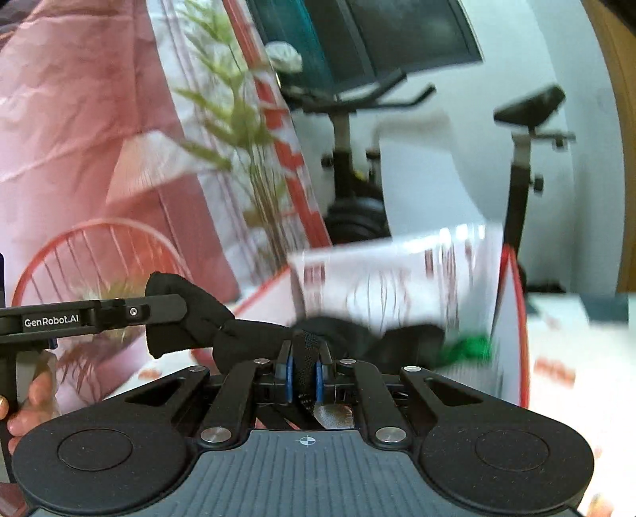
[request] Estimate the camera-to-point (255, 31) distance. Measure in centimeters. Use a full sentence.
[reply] The range from the camera to point (255, 31) is 68.5 centimeters.
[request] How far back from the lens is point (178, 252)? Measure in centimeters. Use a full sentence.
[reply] The camera is separated from point (178, 252) by 58.4 centimeters.
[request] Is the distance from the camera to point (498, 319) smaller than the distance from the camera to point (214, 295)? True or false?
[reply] true
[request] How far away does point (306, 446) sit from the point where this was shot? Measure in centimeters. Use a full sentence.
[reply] From the viewpoint of this photo, point (306, 446) is 5.8 centimeters away.
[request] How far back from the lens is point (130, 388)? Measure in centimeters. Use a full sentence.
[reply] In this image, the depth of point (130, 388) is roughly 45.8 centimeters.
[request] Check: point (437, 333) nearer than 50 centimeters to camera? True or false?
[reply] true
